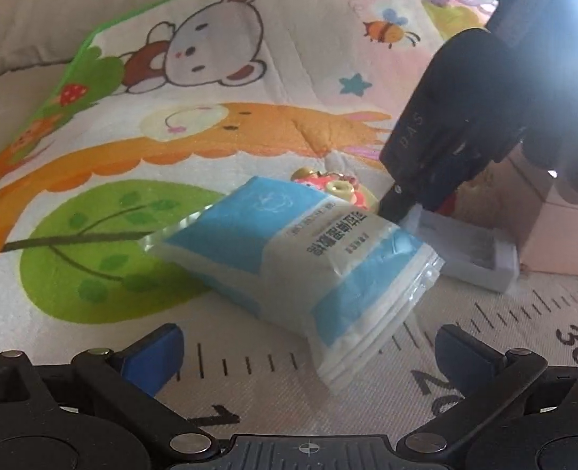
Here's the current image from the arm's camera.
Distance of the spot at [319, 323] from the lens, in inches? 5.9 in.
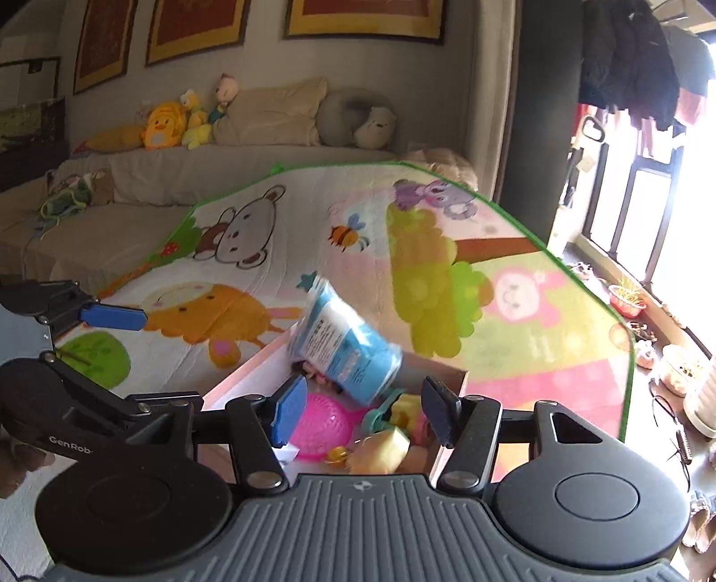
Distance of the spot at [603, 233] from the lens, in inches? 108.6 in.
